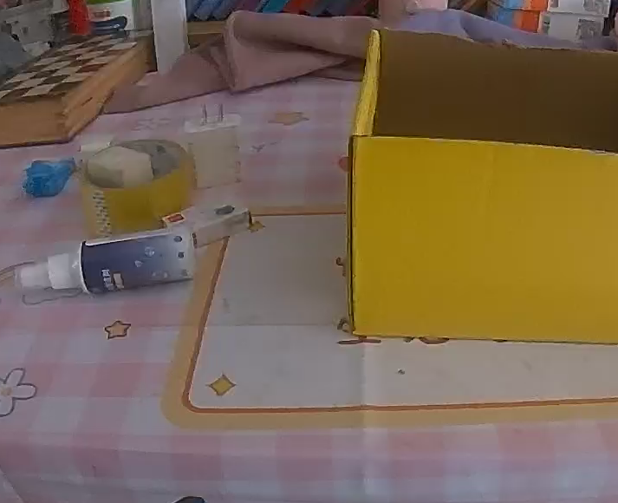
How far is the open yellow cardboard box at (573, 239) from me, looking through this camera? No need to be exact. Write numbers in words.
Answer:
three hundred eight millimetres
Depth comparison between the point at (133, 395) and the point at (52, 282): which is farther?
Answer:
the point at (52, 282)
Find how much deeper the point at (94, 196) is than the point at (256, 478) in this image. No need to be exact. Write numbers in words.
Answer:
one hundred fifty-four millimetres
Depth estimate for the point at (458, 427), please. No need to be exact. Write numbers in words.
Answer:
three hundred three millimetres
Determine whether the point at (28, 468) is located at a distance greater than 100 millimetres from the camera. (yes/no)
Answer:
yes
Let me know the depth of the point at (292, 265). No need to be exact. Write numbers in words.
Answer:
four hundred twenty-five millimetres
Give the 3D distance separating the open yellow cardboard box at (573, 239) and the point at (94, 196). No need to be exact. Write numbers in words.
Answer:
three hundred twenty-six millimetres
